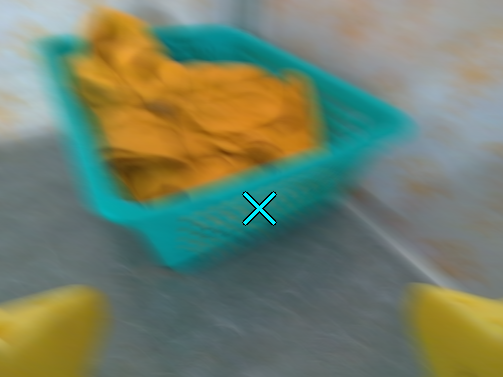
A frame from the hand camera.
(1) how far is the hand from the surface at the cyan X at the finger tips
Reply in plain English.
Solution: My estimate: 0.144 m.
